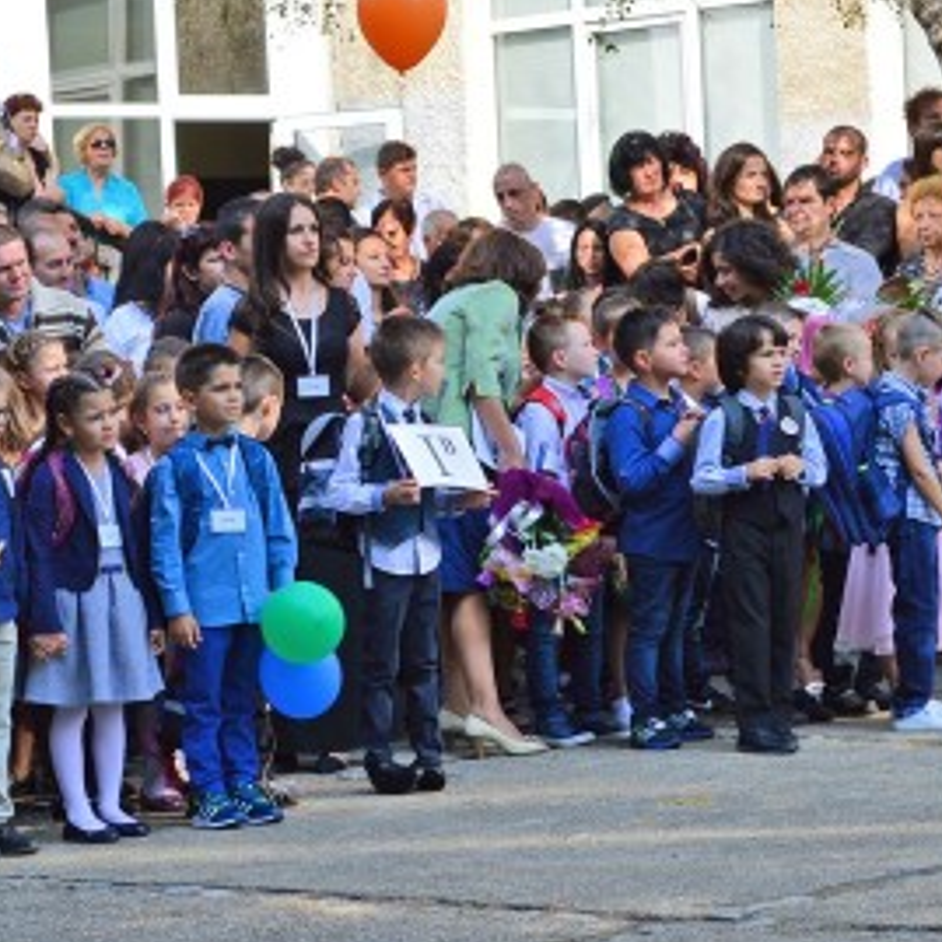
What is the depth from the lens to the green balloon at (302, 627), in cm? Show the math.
Edge pixels: (259, 622), (346, 622)
Actual size across the line of sight ≈ 26.3 cm
Apparent size = 346 − 259 = 87 px
Focal length ≈ 3920 px
Distance = focal length × actual size ÷ apparent size = 3920 × 26.3 ÷ 87 = 1185.0 cm
